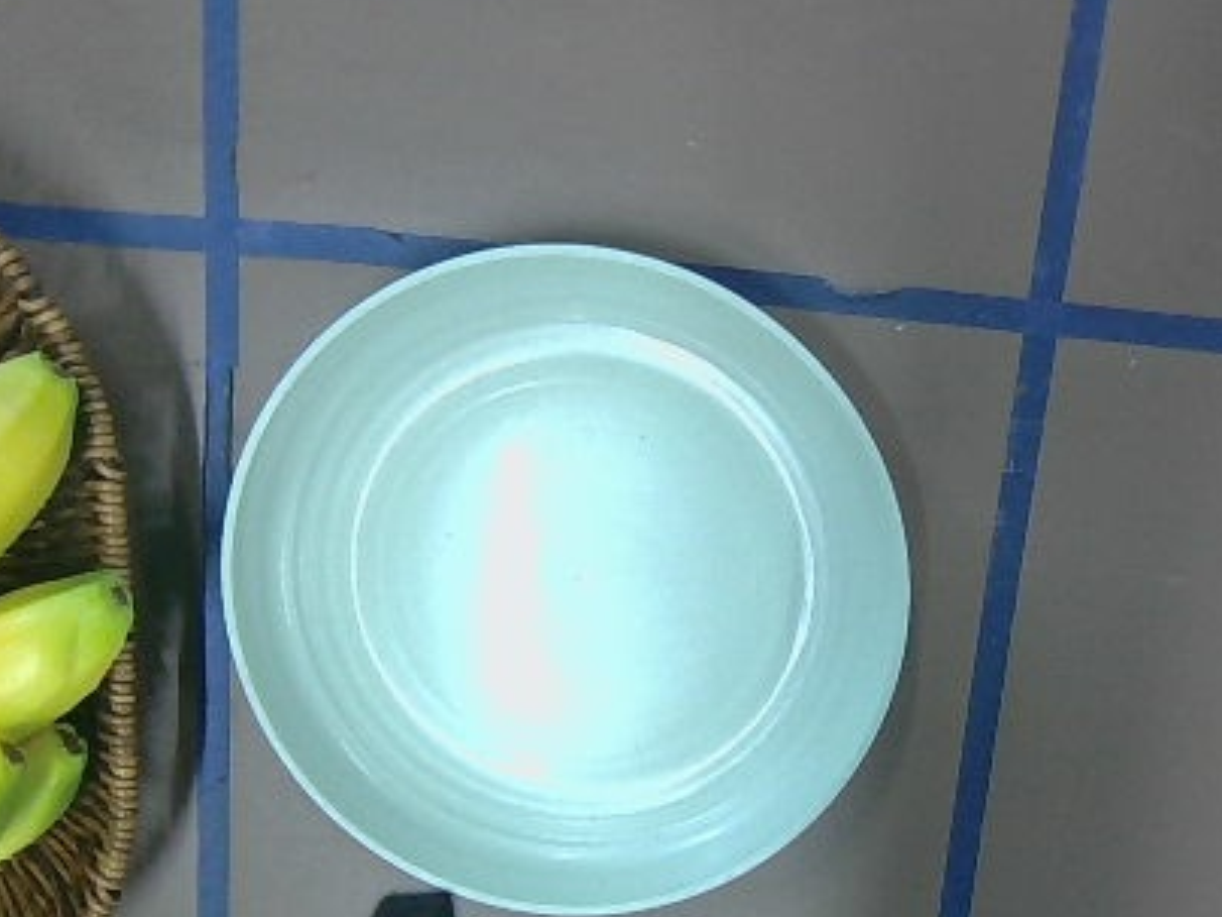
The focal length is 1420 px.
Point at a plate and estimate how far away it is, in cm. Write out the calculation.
Position in the image: (564, 567)
Opposite edges: (222, 579), (908, 579)
Size in pixels = 908 − 222 = 686 px
Actual size ≈ 19.6 cm
Distance = focal length × actual size / size in pixels = 1420 × 19.6 / 686 = 40.6 cm
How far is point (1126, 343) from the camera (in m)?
0.410
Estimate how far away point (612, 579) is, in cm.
42.3
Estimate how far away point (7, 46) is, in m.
0.396
